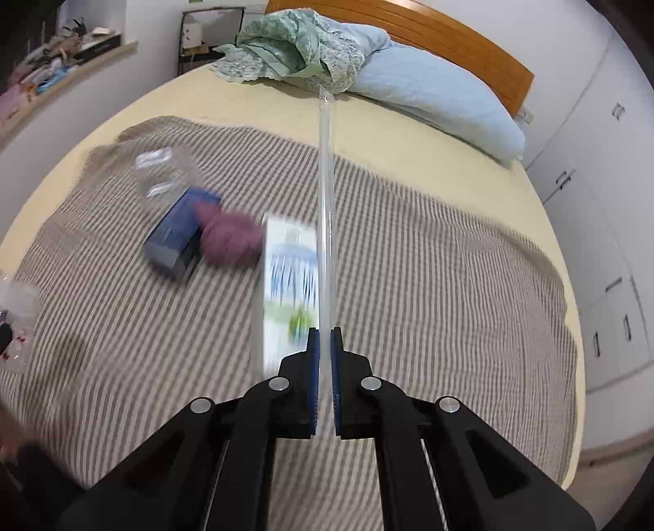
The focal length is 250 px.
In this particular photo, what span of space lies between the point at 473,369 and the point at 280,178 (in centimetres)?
50.2

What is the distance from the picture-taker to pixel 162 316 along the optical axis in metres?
0.28

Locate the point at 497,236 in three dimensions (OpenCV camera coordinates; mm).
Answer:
(469, -94, 563)

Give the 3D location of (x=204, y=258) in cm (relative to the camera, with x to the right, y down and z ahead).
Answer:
(-17.2, -1.8, 33.2)

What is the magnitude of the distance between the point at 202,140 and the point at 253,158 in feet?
0.45

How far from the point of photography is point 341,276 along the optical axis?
1.276 feet

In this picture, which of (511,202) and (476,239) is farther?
(511,202)

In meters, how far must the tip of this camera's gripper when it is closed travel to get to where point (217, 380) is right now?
0.21

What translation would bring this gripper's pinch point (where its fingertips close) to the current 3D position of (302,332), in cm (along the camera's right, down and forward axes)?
(-2.6, 3.0, 13.6)

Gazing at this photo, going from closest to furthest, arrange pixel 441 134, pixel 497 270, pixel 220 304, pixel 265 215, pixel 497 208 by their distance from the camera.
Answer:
1. pixel 220 304
2. pixel 265 215
3. pixel 497 270
4. pixel 497 208
5. pixel 441 134

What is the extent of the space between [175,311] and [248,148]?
0.38 m

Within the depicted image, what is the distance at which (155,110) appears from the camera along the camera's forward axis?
1.691 ft

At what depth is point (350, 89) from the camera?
788 mm

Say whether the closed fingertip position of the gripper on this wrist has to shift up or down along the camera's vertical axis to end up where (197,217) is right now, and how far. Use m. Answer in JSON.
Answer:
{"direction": "up", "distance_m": 0.106}

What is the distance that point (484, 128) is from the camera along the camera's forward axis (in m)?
0.77

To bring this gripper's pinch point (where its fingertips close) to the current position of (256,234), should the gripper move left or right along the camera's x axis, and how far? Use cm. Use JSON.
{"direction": "left", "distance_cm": 8.8}

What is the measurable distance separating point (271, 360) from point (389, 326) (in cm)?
20.0

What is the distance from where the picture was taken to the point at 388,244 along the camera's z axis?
1.468 feet

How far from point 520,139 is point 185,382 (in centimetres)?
136.5

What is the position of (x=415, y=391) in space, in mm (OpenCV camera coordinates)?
(132, 176, 321)

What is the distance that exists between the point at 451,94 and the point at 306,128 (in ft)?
2.16

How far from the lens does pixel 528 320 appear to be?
448mm

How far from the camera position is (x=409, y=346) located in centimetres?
35.8

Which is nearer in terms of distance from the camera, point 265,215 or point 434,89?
point 265,215

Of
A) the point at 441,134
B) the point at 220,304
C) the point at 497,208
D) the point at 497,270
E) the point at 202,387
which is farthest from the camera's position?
the point at 441,134

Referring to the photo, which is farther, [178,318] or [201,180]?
[201,180]

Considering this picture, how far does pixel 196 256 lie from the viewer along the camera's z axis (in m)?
0.33
